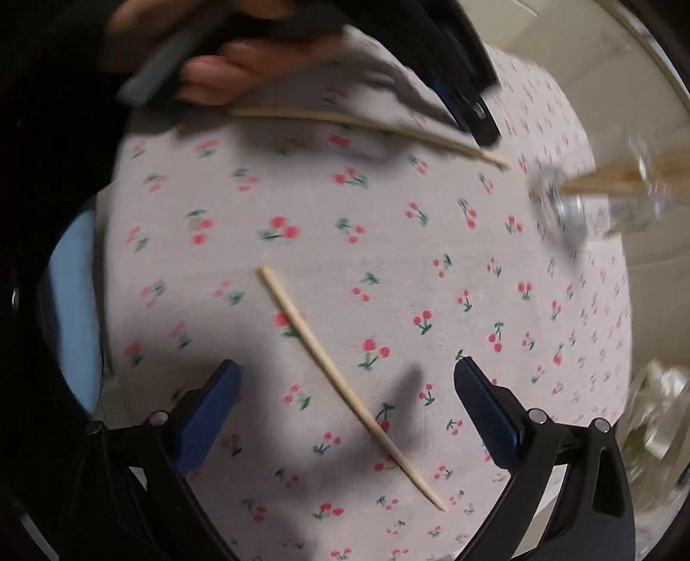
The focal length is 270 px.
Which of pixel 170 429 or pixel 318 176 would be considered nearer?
pixel 170 429

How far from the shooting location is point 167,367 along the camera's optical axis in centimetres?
10.6

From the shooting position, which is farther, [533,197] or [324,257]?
[533,197]

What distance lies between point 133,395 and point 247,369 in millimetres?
75

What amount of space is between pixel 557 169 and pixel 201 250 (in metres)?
0.267

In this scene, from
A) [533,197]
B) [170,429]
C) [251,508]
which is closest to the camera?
[170,429]

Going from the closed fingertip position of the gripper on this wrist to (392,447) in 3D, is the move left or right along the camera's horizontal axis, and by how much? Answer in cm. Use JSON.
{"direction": "right", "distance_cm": 2.2}

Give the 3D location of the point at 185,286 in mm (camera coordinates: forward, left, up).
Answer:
(112, 79, 2)

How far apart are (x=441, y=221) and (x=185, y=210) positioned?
5.38 inches

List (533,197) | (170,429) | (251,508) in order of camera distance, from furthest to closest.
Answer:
(533,197) → (251,508) → (170,429)

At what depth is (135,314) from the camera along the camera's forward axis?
0.106m

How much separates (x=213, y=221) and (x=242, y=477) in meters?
0.133

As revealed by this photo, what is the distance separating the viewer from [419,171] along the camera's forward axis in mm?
135

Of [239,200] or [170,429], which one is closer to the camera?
[170,429]

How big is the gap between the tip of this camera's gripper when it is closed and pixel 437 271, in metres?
0.064

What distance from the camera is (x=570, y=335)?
0.473 ft

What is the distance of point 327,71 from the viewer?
0.444ft

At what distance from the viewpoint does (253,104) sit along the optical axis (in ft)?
0.413

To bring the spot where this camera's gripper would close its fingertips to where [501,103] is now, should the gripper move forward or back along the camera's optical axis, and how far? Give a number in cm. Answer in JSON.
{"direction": "forward", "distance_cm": 2.9}

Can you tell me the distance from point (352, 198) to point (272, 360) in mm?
87

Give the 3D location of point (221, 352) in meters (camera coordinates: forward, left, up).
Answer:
(0.111, 0.059, -0.029)

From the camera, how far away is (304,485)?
109mm

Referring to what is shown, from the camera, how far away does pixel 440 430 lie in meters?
0.122

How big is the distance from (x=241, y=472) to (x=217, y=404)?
0.187 ft

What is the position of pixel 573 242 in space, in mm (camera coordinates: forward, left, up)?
(151, -180, 38)

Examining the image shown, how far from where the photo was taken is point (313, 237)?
12.3 centimetres

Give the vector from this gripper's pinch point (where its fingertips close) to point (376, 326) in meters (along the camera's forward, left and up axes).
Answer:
(-0.006, -0.013, 0.019)
